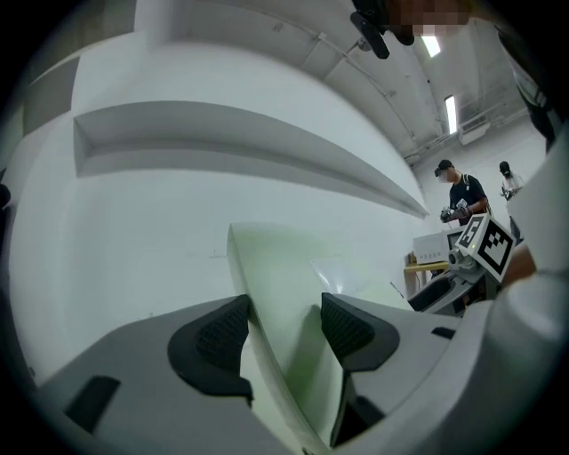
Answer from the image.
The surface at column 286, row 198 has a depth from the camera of 52.3 cm.
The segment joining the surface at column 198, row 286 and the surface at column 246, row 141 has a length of 53.4 cm.
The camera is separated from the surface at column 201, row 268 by 32.2 cm.
